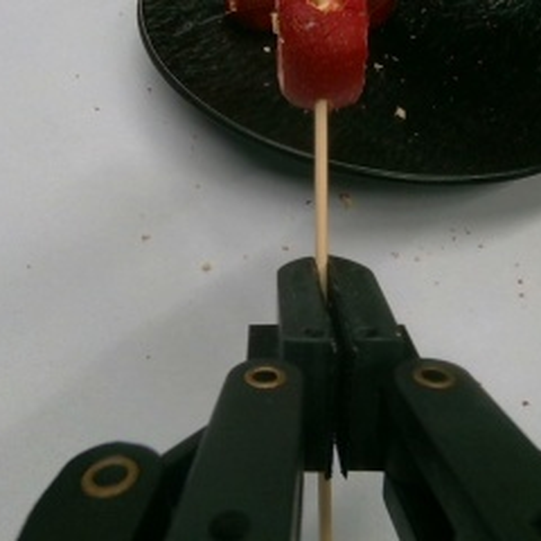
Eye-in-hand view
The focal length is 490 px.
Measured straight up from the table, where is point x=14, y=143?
Roughly 0.0 cm
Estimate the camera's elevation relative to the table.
Roughly 13.4 cm
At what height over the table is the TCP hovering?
Roughly 3.5 cm
